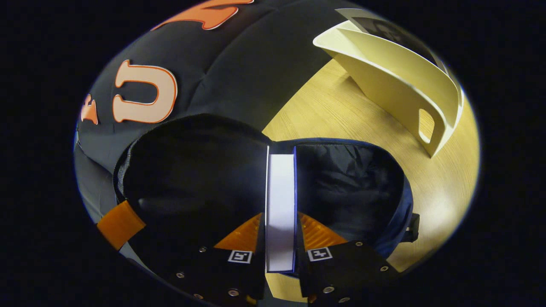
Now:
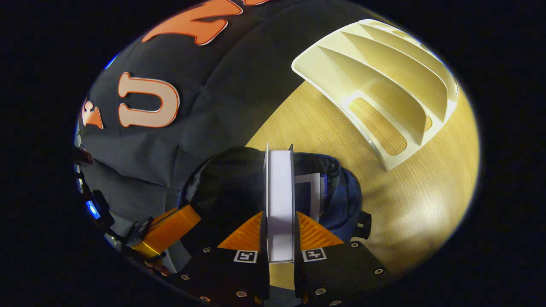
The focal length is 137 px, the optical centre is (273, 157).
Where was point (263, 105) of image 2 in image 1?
[272, 98]
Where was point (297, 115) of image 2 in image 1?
[312, 106]
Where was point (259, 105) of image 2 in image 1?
[268, 98]
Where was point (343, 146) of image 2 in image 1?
[375, 134]
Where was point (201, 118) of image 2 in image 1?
[201, 112]
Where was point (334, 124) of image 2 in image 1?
[359, 112]
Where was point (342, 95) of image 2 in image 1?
hidden
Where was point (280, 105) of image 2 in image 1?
[290, 99]
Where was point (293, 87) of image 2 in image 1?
[304, 78]
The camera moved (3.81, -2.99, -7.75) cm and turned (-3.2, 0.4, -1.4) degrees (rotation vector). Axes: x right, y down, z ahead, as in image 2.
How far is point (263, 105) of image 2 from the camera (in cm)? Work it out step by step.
In image 1: (272, 98)
Lens distortion: too large to triangulate
Depth ≈ 51.3 cm
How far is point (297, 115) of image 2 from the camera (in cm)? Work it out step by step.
In image 1: (312, 106)
Lens distortion: too large to triangulate
Depth ≈ 44.6 cm
